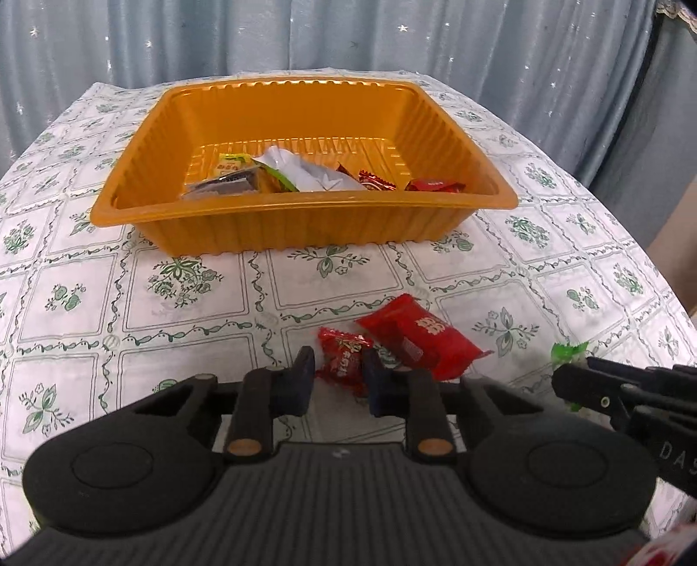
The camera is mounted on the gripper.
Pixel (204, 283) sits 8in from the camera.
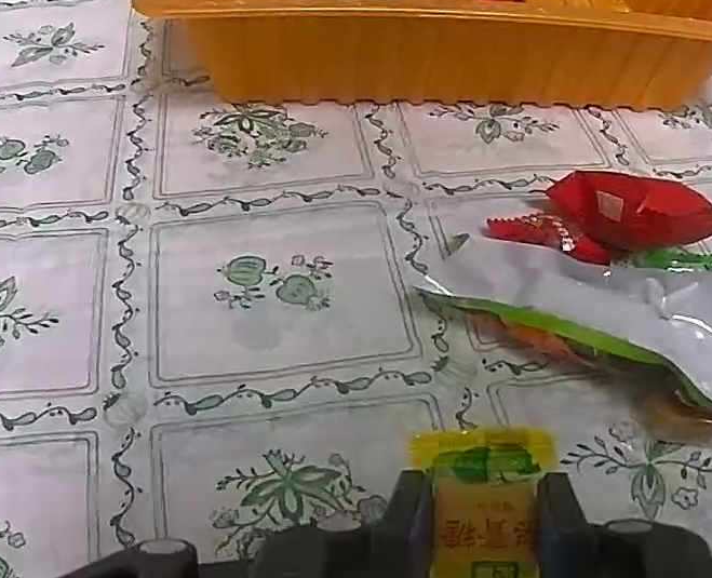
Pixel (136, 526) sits 8in from the camera.
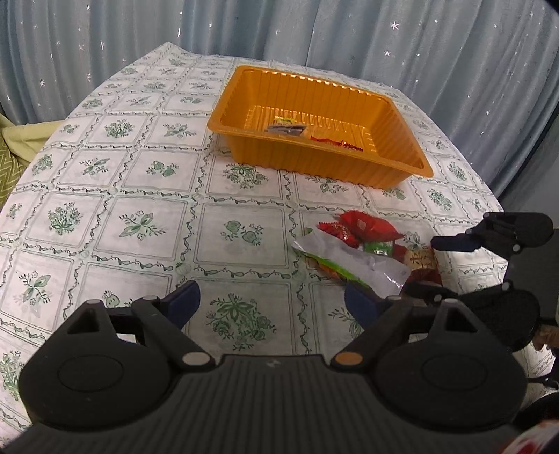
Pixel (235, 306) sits 8in from the camera.
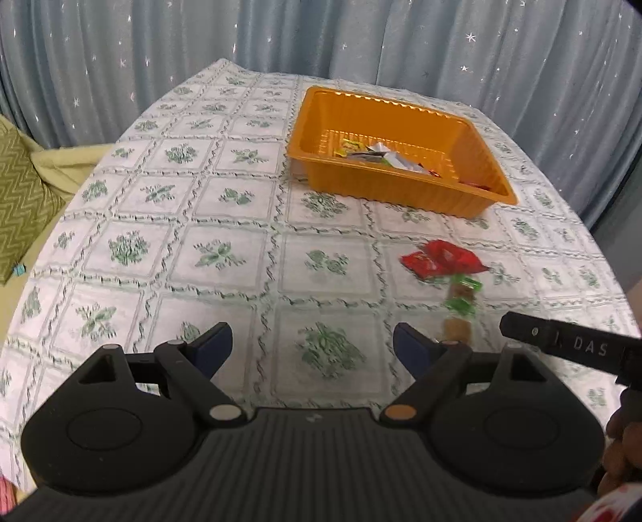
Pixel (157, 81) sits 27in from the camera.
